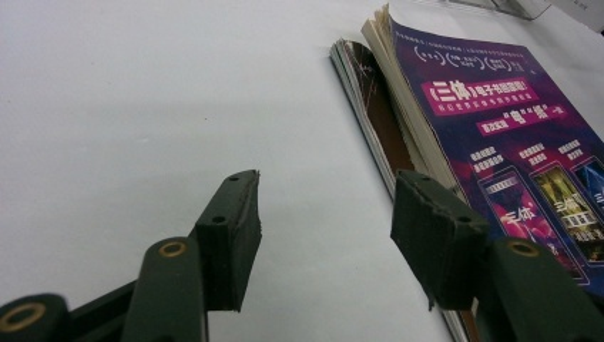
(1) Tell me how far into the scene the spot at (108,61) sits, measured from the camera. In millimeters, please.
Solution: It's 156mm away.
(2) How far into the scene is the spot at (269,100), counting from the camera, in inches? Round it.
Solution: Its depth is about 7in.
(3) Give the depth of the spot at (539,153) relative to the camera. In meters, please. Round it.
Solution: About 0.21m.
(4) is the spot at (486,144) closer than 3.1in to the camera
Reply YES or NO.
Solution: NO
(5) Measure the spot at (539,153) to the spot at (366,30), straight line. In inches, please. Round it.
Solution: Close to 6in.
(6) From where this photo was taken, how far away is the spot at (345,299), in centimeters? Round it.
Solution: Close to 14cm.
